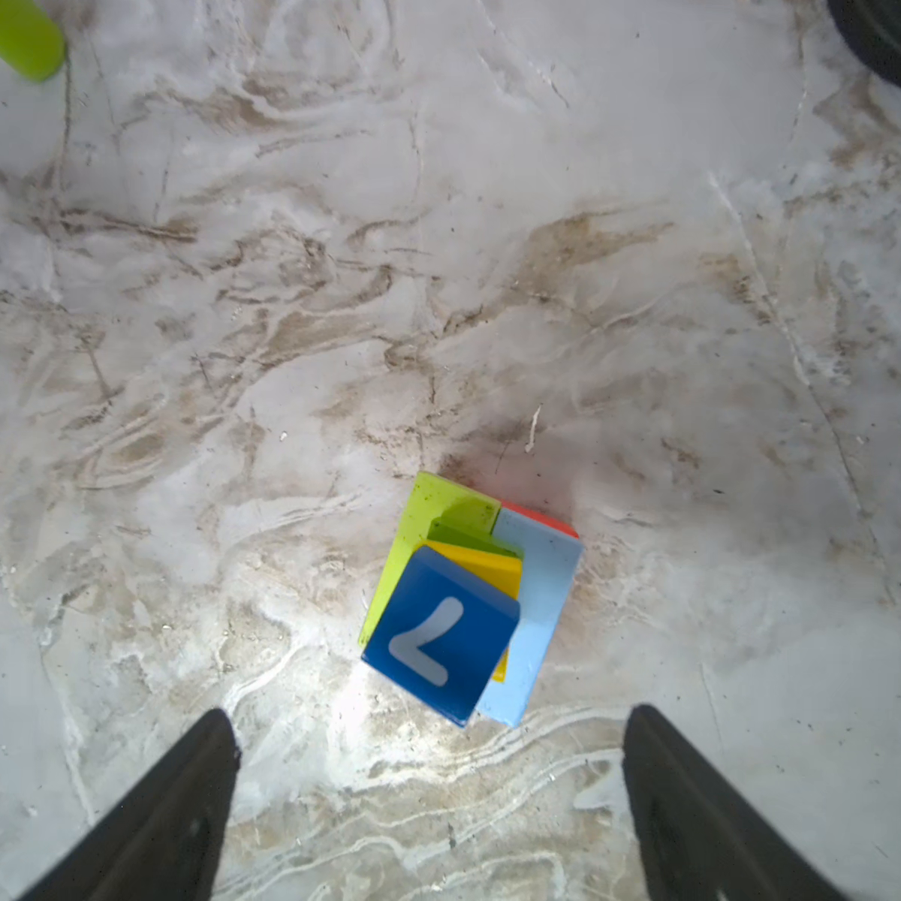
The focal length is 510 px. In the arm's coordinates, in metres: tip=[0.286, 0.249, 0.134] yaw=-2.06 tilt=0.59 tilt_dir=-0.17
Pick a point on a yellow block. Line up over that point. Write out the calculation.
Yellow block: pixel (494, 568)
Going straight down, the gripper lands at: (447, 684)
Error right in the picture ≈ 0.010 m
Error up in the picture ≈ 0.024 m
Picture right, in the arm's axes = (cos(yaw), sin(yaw)) = (cos(-2.06), sin(-2.06)) = (-0.470, -0.883)
Picture up, in the arm's axes = (-sin(yaw), cos(yaw)) = (0.883, -0.470)
Move = error right * picture right + error up * picture up = 0.010 * (-0.470, -0.883) + 0.024 * (0.883, -0.470) = (0.016, -0.020) m
New position = tip + move = (0.286, 0.249) + (0.016, -0.020) = (0.302, 0.229) m
Distance to move = sqrt(0.016^2 + (-0.020)^2) = 0.026 m
Lined up already (within 0.02 m)? 0.026 >= 0.02, so no
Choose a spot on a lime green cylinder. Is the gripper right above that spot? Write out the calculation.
Lime green cylinder: pixel (33, 58)
Going straight down, the gripper lands at: (447, 684)
Error right in the picture ≈ -0.215 m
Error up in the picture ≈ 0.241 m
Picture right, in the arm's axes = (cos(yaw), sin(yaw)) = (cos(-2.06), sin(-2.06)) = (-0.470, -0.883)
Picture up, in the arm's axes = (-sin(yaw), cos(yaw)) = (0.883, -0.470)
Move = error right * picture right + error up * picture up = -0.215 * (-0.470, -0.883) + 0.241 * (0.883, -0.470) = (0.314, 0.077) m
New position = tip + move = (0.286, 0.249) + (0.314, 0.077) = (0.600, 0.326) m
Distance to move = sqrt(0.314^2 + 0.077^2) = 0.323 m
Lined up (within 0.02 m)? 0.323 >= 0.02, so no
